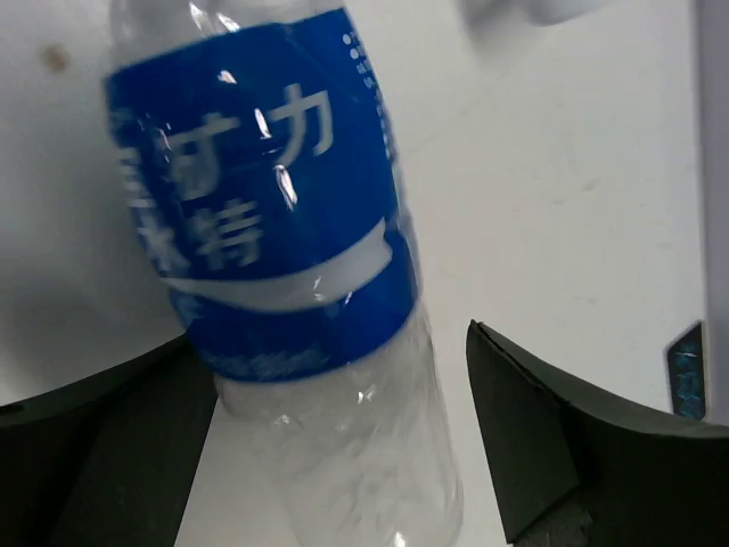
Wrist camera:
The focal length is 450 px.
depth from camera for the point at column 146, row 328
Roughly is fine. Roughly 14 cm.
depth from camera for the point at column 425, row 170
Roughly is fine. Roughly 15 cm.
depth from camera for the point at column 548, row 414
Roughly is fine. Roughly 8 cm.
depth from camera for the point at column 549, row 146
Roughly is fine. Roughly 17 cm.
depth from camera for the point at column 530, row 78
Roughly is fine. Roughly 16 cm.
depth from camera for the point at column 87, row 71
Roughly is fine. Roughly 11 cm.
